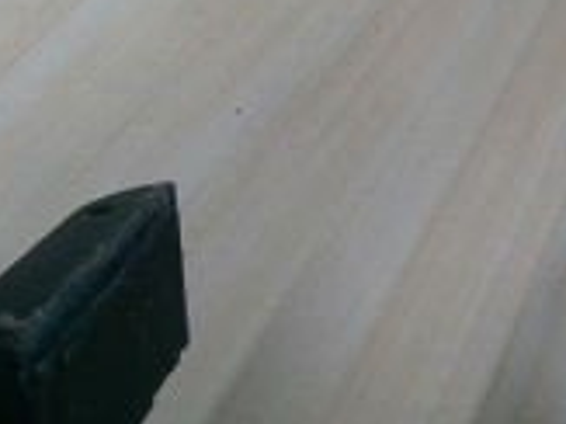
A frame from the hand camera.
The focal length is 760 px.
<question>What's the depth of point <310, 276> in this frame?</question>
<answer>~0.135 m.</answer>
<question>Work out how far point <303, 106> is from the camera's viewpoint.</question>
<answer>~0.150 m.</answer>
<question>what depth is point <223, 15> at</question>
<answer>~0.159 m.</answer>
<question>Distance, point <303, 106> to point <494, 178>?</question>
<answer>~0.040 m.</answer>
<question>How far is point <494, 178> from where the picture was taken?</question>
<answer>~0.143 m.</answer>
